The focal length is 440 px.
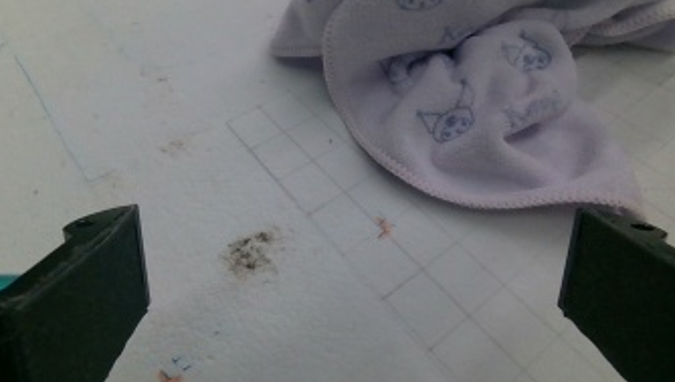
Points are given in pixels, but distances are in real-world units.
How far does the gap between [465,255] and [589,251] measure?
0.084 meters

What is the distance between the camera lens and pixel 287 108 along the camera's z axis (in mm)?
226

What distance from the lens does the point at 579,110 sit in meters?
0.213

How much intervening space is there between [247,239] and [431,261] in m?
0.074

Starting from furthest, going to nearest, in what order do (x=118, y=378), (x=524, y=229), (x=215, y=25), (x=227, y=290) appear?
(x=215, y=25), (x=524, y=229), (x=227, y=290), (x=118, y=378)

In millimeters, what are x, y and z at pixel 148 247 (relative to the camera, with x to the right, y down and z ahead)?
(-77, 23, 173)

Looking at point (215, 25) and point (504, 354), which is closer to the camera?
point (504, 354)

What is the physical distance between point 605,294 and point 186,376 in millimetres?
124

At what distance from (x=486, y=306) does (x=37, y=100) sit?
0.803 ft

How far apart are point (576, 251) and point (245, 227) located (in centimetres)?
12.3

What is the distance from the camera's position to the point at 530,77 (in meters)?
0.203

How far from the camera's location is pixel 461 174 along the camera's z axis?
199 mm

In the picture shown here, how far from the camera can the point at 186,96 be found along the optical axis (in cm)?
23.2

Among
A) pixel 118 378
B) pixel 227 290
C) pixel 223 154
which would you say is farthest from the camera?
pixel 223 154

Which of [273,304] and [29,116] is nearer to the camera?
[273,304]

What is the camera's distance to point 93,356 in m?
0.070

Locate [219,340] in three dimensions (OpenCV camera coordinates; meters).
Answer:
(-0.042, 0.053, 0.151)

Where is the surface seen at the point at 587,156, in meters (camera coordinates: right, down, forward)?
(0.111, -0.015, 0.203)

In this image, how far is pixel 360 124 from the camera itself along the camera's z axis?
8.52 inches

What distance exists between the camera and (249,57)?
25.3 cm

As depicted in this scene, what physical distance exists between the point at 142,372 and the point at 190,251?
0.048 m

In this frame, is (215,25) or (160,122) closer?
(160,122)

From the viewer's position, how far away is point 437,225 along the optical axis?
183 mm
